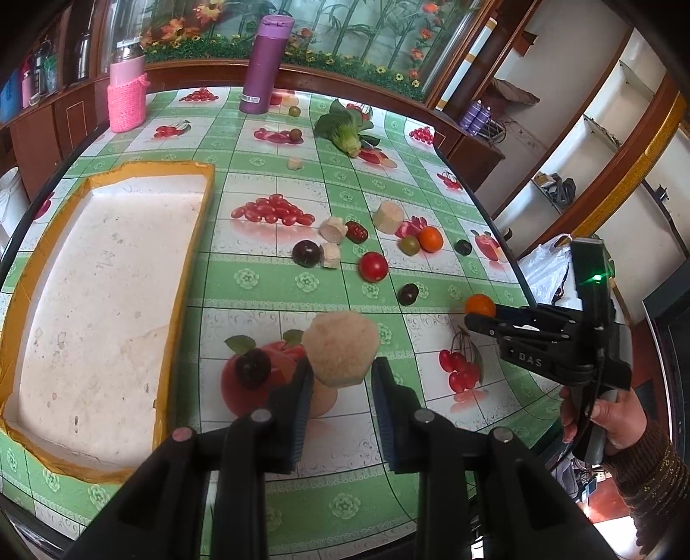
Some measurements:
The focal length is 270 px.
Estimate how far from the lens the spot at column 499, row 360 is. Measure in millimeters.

289 millimeters

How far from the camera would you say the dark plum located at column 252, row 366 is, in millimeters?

189 millimeters

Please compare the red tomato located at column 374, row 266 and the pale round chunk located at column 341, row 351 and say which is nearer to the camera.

The pale round chunk

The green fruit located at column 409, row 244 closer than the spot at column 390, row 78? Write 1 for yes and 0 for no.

1

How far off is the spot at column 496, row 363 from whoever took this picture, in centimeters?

28 centimeters

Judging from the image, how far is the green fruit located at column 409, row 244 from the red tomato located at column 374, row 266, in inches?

3 inches

